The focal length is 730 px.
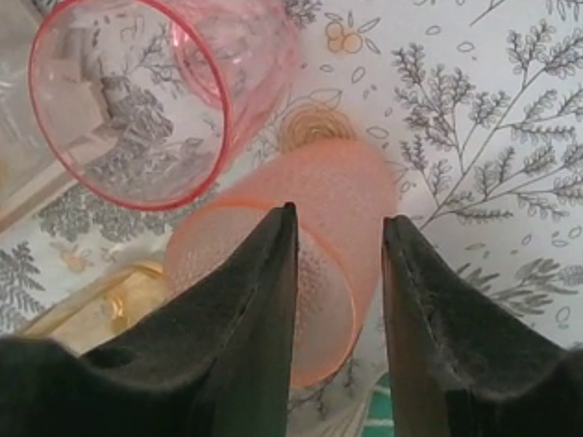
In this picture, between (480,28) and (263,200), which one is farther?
(480,28)

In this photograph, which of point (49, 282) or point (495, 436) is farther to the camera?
point (49, 282)

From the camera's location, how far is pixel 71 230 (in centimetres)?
42.9

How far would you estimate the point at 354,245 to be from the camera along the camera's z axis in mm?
260

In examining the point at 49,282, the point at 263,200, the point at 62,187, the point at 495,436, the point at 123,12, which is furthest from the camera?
the point at 49,282

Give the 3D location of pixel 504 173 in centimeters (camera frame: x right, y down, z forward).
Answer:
(9.3, -2.0, 31.2)

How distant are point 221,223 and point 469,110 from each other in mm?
120

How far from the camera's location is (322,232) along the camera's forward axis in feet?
0.827

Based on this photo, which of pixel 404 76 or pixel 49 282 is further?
pixel 49 282

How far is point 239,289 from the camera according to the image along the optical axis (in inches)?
4.04

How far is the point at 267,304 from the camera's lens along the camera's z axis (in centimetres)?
10.0

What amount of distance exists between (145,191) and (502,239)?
158mm

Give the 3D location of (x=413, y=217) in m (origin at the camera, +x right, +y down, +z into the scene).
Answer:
(0.057, -0.001, 0.338)

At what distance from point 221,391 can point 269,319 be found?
0.035 m

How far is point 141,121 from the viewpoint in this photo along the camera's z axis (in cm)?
37.4

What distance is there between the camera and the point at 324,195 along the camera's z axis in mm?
270

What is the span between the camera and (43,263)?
449 mm

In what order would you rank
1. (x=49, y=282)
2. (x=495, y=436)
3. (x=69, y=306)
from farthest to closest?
(x=49, y=282)
(x=69, y=306)
(x=495, y=436)

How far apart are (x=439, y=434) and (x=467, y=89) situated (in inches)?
10.07

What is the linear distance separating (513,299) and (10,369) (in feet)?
1.061

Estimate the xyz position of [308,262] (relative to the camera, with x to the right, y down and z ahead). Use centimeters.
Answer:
(0.6, 1.4, 25.1)

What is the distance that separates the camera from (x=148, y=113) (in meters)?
0.369

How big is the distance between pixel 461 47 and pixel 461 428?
262 millimetres
